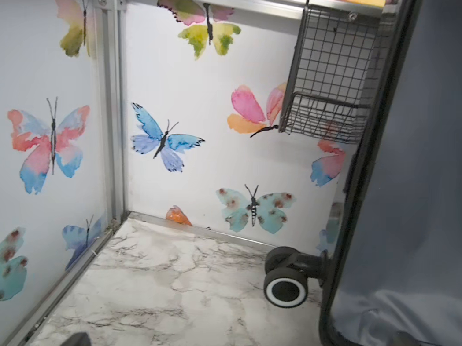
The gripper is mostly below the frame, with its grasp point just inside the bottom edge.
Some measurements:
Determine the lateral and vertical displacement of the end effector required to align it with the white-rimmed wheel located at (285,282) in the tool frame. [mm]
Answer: 62 right, 181 down
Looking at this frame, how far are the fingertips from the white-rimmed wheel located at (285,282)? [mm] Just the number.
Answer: 277
